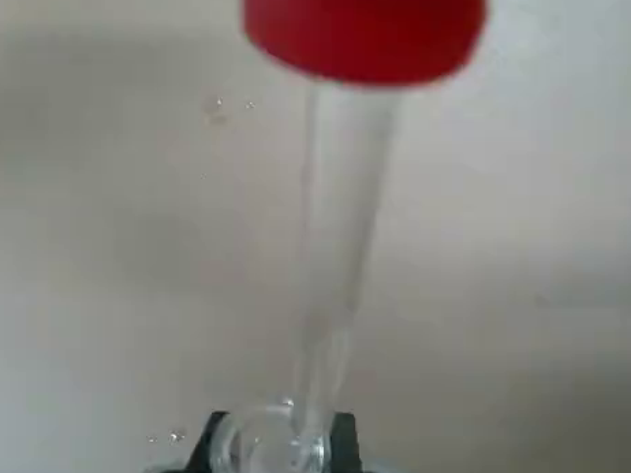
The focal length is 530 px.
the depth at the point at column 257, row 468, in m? ~0.130 meters
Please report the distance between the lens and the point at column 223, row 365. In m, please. ~0.296 meters
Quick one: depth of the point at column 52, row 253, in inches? ~12.3 inches
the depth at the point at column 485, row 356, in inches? ~11.6 inches
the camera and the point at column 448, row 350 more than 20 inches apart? no
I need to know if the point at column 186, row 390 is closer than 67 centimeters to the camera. yes
